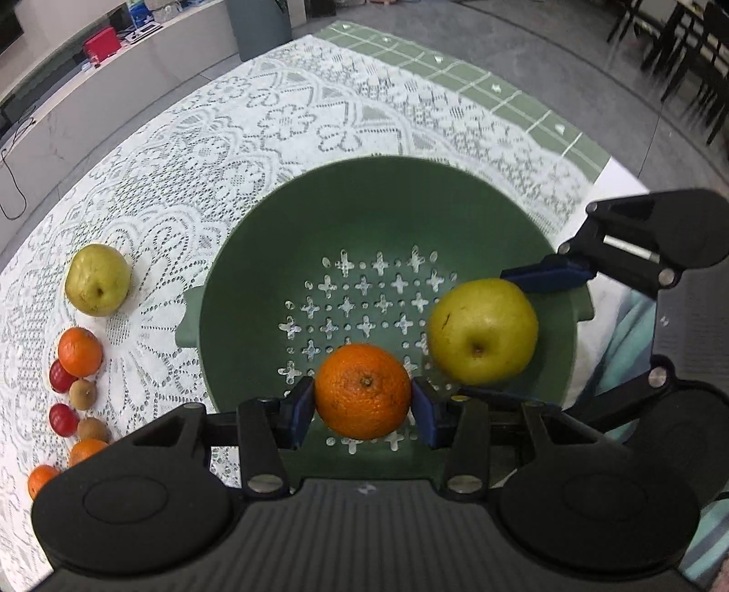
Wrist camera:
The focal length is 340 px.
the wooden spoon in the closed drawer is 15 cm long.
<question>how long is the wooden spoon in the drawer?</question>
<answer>the wooden spoon is 15 cm long.</answer>
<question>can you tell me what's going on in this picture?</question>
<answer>black grippers are reaching into a green colander with an orange fruit and a yellow-green fruit in it, on a table with a white lace cloth and more fruit off to the left.</answer>
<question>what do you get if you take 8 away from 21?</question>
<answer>21 minus 8 is 13.</answer>
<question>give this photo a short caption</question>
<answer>robot grippers handling fruit in a colander</answer>
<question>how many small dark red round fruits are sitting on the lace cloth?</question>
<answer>there are two small dark red ones on the cloth.</answer>
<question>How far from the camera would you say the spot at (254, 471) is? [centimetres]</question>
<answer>Maybe 6.2 centimeters.</answer>
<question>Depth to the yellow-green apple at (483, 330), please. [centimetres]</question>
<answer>The depth is 15.4 centimeters.</answer>
